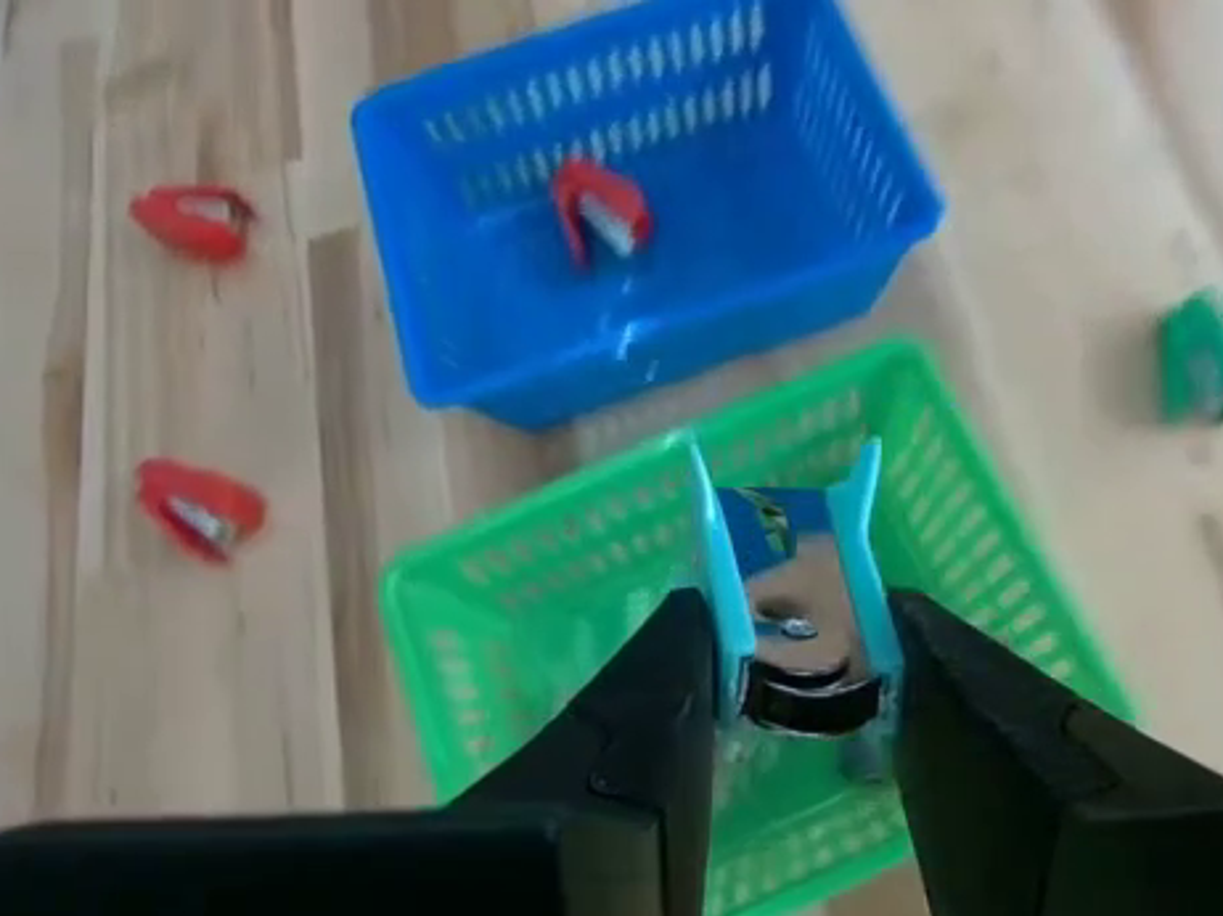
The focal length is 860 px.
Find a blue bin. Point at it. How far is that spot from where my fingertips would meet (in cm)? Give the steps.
Where the fingertips would meet: at (811, 625), depth ≈ 10.9 cm
Blue bin: at (716, 93), depth ≈ 30.1 cm
Ahead = object depth − fingertip depth = 30.1 − 10.9 = 19.2 cm
Right of the fingertips ≈ -1.5 cm
Down from the fingertips ≈ -15.4 cm
Total distance = √(ahead² + right² + down²) = √(19.2² + (-1.5)² + (-15.4)²) = 24.7 cm
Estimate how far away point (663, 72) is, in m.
0.29
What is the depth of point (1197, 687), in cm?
24.1
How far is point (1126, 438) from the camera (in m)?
0.27
